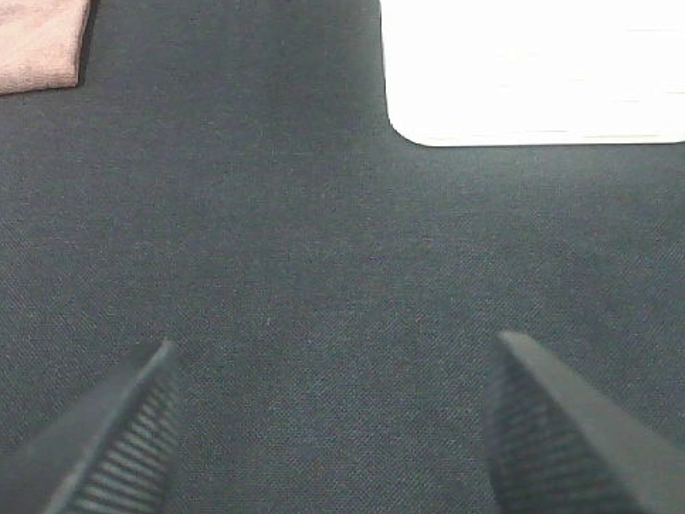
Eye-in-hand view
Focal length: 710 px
Compute the depth of point (118, 128) in camera coordinates.
a) 0.075 metres b) 0.263 metres c) 0.492 metres d) 0.141 metres
c)
Point (682, 257) — depth?
a) 0.092 metres b) 0.198 metres c) 0.043 metres d) 0.424 metres
d)
what depth is point (471, 172) at
a) 0.681 metres b) 0.465 metres c) 0.317 metres d) 0.997 metres
b)
